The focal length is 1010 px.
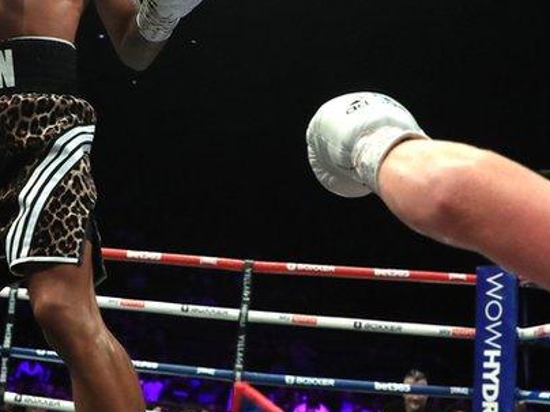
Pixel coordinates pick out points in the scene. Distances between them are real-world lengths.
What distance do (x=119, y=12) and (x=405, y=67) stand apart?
802 centimetres

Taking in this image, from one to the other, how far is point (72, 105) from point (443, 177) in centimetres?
148

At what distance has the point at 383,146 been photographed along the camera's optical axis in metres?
0.84

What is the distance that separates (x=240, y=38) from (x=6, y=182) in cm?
830

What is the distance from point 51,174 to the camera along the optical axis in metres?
1.96

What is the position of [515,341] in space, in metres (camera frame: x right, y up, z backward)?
(0.83, -0.47, -3.57)

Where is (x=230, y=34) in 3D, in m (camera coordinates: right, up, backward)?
(-0.44, 1.72, -10.09)

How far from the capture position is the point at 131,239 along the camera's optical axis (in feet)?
35.4

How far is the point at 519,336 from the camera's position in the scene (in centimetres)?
358

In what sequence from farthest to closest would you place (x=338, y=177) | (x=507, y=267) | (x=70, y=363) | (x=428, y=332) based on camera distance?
(x=428, y=332)
(x=70, y=363)
(x=338, y=177)
(x=507, y=267)

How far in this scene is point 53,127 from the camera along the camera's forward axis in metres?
2.02

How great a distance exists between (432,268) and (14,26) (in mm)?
8822

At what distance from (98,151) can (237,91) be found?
1.73 metres

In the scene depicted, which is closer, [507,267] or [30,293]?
[507,267]

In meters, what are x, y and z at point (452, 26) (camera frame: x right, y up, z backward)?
(1.74, 1.76, -9.85)

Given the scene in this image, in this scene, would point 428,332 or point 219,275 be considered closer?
point 428,332

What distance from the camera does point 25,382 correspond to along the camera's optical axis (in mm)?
9790

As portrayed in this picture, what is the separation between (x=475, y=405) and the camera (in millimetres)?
3638

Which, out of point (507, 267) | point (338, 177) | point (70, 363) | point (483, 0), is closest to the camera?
point (507, 267)

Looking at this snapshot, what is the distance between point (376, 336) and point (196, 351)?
1.96 meters

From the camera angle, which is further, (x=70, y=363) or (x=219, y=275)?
(x=219, y=275)

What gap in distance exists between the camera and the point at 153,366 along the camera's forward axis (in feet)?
14.4

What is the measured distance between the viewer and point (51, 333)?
186 cm
